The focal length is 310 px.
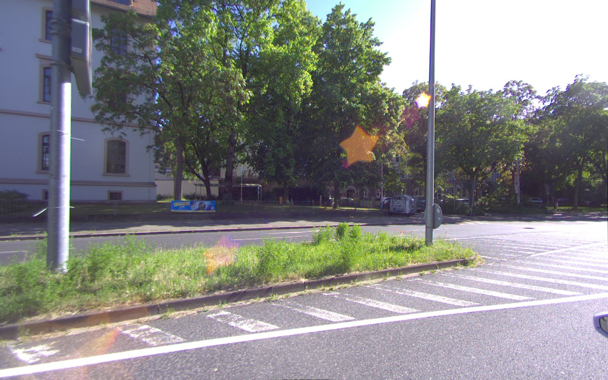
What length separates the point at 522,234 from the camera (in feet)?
37.7

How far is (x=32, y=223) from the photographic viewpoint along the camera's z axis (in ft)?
47.4

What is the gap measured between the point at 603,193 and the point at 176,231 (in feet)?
218

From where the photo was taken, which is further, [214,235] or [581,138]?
[581,138]

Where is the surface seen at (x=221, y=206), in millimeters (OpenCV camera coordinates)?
(-5570, 907, 20575)

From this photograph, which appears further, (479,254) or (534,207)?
(534,207)

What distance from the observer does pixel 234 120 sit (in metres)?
18.2

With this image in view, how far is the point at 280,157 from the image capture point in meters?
26.2

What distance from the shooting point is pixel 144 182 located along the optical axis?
22.3m

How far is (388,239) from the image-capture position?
738cm

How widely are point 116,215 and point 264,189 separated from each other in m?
29.1

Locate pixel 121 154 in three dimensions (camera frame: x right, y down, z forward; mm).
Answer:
(-16055, -3130, 27023)

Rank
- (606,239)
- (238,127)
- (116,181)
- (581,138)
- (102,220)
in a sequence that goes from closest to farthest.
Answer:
(606,239)
(102,220)
(238,127)
(116,181)
(581,138)

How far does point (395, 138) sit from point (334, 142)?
785 cm

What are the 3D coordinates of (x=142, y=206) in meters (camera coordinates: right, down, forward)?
(-9.85, 0.84, 18.82)

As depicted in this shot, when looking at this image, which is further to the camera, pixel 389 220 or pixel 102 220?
pixel 389 220

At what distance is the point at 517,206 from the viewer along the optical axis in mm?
33964

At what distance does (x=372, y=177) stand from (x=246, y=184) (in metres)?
25.2

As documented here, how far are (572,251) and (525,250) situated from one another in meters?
1.14

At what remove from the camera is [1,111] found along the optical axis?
18.7m

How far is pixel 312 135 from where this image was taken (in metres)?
24.6

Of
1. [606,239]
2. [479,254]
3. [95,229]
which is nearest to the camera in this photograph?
[479,254]

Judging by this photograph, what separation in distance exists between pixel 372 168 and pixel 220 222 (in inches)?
497
